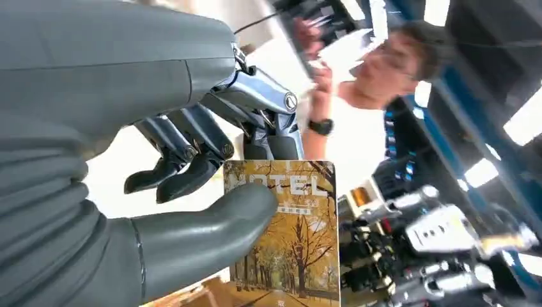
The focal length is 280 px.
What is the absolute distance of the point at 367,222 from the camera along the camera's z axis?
7.128 ft

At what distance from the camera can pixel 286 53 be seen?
1.699 ft

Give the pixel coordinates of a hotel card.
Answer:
(290, 243)
